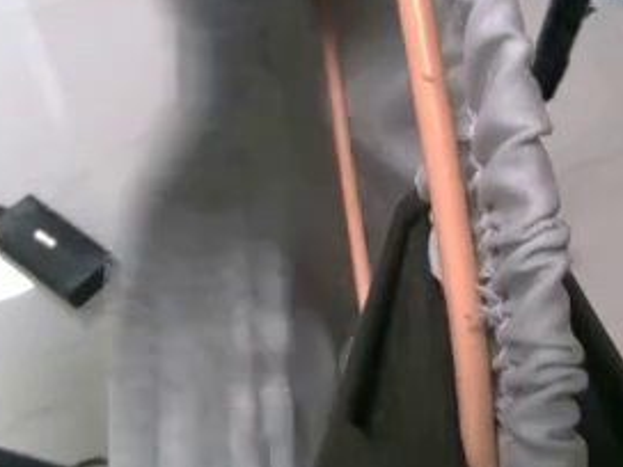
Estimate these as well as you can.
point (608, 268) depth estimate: 4 ft
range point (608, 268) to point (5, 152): 4 ft
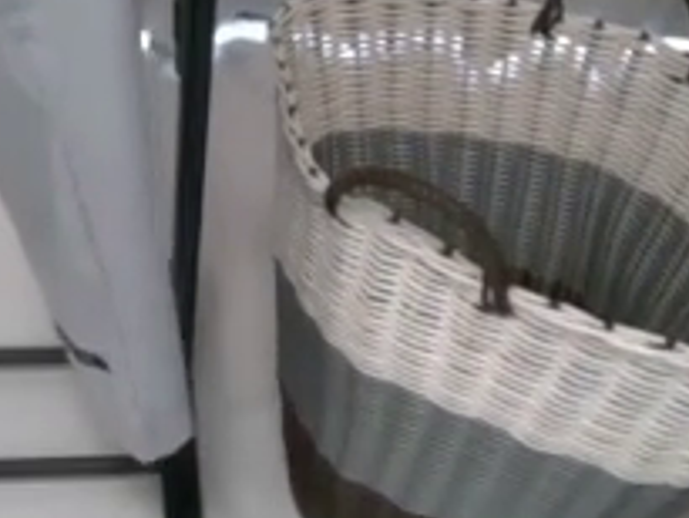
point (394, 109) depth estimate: 3 ft
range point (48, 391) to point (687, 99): 2 ft
